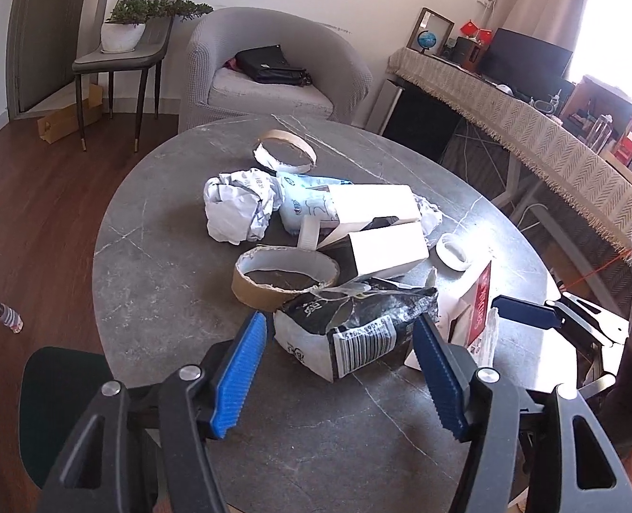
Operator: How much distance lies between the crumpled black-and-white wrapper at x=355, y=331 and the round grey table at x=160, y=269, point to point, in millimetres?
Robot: About 121 mm apart.
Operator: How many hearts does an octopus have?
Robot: An octopus has three hearts.
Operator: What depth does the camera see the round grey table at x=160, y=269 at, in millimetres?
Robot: Around 159 mm.
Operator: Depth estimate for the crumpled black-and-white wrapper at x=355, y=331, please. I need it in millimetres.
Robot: It's about 112 mm away.
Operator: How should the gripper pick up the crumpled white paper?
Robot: Close gently around its middle.
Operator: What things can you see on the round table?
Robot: There are used rolls of tape, crumpled paper, small boxes and some crumpled plastic packaging.
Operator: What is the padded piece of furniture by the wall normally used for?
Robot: Sitting and relaxing.
